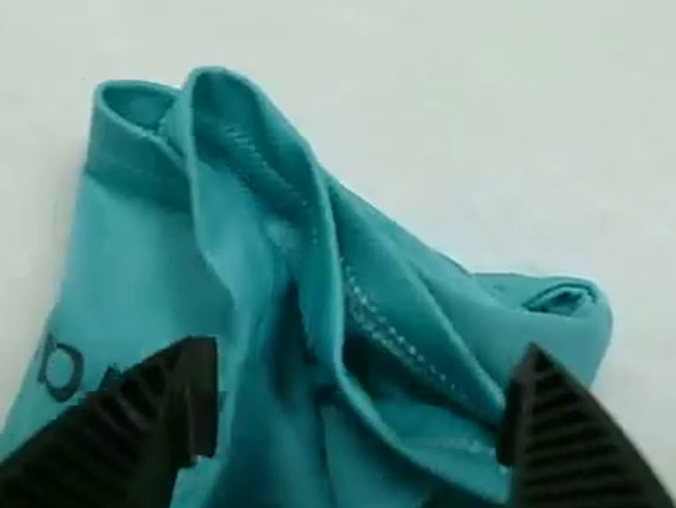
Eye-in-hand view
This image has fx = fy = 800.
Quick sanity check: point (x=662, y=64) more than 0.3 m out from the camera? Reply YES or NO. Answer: NO
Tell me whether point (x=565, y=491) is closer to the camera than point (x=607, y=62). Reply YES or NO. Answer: YES
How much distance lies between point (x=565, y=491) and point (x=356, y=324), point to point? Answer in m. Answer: 0.080 m
